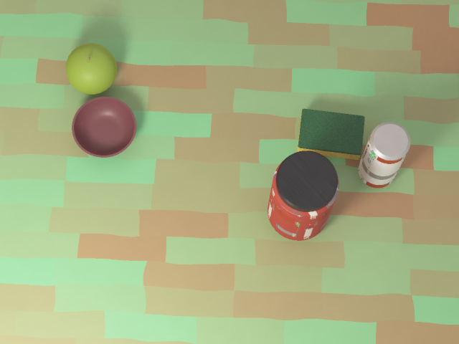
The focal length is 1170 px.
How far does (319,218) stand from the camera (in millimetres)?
1528

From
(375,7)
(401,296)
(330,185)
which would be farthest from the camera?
(375,7)

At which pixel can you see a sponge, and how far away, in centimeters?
(331, 133), 164.3 centimeters

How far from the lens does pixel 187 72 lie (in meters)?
1.696

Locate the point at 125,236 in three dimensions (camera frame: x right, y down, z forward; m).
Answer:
(-0.143, 0.090, 1.621)

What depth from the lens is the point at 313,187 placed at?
148.7 centimetres

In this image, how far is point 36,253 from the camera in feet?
5.287

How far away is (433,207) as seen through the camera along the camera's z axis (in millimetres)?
1643

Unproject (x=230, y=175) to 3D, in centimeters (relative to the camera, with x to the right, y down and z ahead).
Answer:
(0.2, 0.5, 165.1)

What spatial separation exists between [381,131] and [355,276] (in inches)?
8.40

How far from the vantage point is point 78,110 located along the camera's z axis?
1.645 meters

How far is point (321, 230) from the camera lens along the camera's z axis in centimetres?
162.0

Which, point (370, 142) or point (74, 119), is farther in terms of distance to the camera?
point (74, 119)

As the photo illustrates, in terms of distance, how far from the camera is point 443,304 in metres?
1.601

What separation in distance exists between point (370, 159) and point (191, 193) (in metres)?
0.259

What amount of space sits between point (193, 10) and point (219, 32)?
0.053 meters

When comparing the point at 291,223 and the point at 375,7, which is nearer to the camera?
the point at 291,223

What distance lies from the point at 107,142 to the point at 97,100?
6.0 cm

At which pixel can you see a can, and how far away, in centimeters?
[384, 155], 152.3 centimeters
